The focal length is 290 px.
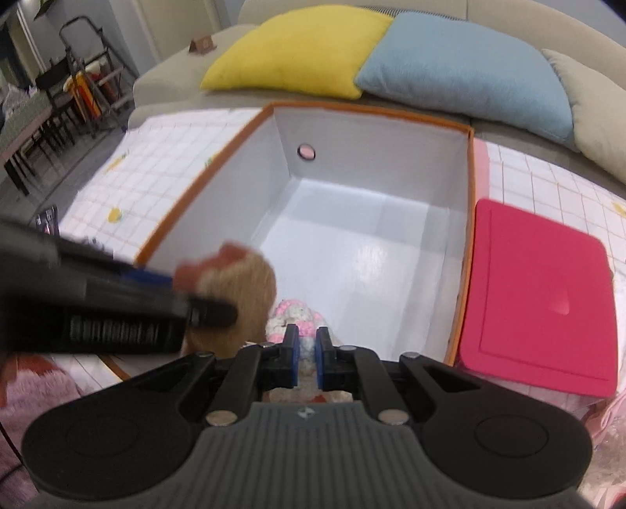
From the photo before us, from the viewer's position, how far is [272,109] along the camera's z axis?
0.285 metres

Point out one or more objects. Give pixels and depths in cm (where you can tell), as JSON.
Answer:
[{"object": "red lid", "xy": [540, 298], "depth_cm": 12.4}, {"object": "pink-white knitted toy", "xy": [295, 313]}]

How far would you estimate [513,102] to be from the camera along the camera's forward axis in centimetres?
34.0

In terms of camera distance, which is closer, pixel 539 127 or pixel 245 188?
pixel 245 188

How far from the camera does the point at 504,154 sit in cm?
35.1

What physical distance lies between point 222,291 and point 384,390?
0.116 metres

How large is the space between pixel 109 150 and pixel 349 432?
7.162ft

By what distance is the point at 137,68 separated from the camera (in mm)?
1649

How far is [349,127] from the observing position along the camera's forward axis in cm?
27.6

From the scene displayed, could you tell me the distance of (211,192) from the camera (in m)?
0.241

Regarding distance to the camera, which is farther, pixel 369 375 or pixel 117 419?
pixel 369 375

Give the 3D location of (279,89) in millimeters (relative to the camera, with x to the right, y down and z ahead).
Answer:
(-60, -364, 534)

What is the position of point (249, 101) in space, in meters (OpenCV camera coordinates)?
(-0.128, -0.352, 0.560)

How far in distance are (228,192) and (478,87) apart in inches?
16.85

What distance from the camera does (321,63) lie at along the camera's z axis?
0.456 metres

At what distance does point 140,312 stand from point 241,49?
709 mm

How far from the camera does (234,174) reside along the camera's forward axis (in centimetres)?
26.4

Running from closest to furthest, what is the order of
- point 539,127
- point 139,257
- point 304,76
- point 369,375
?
1. point 369,375
2. point 139,257
3. point 539,127
4. point 304,76
